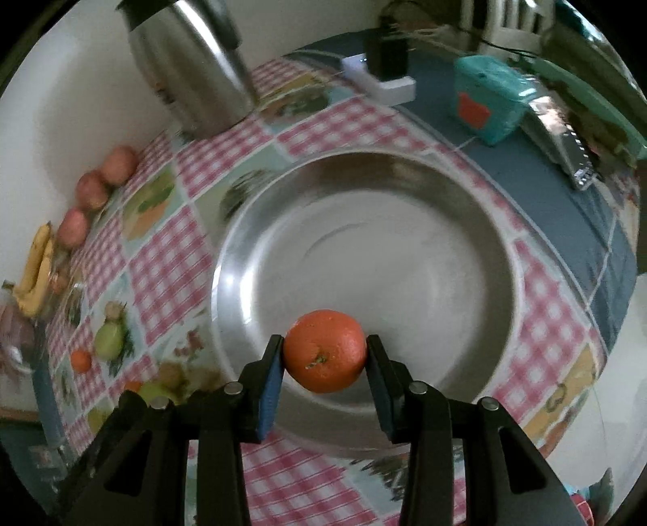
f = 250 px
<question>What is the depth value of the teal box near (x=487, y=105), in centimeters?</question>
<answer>About 16.0 cm from the camera.</answer>
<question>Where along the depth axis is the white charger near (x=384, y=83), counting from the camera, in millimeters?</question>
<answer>Maybe 218 mm.</answer>
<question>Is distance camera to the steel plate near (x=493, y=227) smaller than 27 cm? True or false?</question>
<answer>True.</answer>
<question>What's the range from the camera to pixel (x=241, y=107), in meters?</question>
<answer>0.265 m, roughly.</answer>
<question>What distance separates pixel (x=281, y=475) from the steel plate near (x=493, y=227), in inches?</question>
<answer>About 10.1 in apart.</answer>
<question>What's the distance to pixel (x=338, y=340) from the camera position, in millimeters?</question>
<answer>Around 99 mm.</answer>
